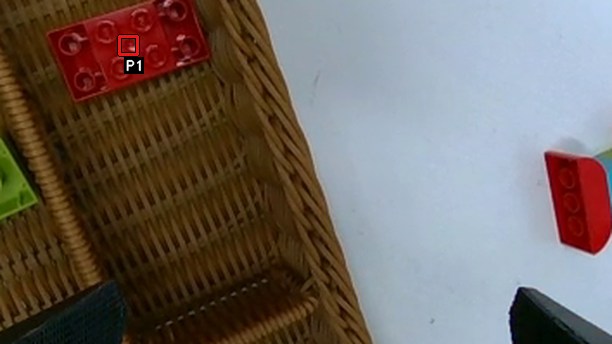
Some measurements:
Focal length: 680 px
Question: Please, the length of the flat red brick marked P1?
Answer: 0.064 m

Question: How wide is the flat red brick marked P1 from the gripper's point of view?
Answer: 0.032 m

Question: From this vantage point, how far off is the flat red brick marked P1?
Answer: 0.296 m

